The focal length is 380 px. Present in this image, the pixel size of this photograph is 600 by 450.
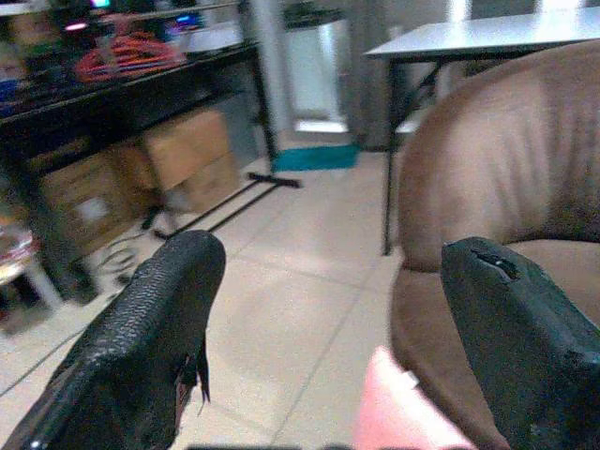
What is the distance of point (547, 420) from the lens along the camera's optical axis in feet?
0.210

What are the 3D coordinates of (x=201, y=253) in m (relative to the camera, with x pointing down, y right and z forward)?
(0.007, -0.024, 0.088)

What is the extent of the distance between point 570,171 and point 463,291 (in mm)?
808

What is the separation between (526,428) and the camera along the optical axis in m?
0.069

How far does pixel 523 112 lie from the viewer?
736 millimetres

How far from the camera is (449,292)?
0.100 m

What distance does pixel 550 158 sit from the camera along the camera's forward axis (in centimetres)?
73.9

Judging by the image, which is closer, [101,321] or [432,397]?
[101,321]

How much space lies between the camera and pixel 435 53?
3.143ft

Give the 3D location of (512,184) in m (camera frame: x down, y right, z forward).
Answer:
(-0.075, 0.398, 0.733)

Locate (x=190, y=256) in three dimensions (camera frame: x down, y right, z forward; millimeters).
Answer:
(7, -25, 84)

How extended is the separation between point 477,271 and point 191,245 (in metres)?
0.065

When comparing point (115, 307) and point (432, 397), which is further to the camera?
point (432, 397)

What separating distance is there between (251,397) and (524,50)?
106.0cm

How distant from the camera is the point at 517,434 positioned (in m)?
0.072

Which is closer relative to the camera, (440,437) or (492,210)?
(440,437)

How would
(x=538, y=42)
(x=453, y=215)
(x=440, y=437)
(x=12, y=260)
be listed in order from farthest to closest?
(x=12, y=260), (x=538, y=42), (x=453, y=215), (x=440, y=437)

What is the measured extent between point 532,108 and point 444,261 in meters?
0.772

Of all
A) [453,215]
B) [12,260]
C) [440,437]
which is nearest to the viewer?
[440,437]

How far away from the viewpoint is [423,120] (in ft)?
2.493

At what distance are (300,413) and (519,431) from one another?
3.132 ft

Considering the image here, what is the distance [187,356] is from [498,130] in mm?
783

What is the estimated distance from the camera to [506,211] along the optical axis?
74.3 cm
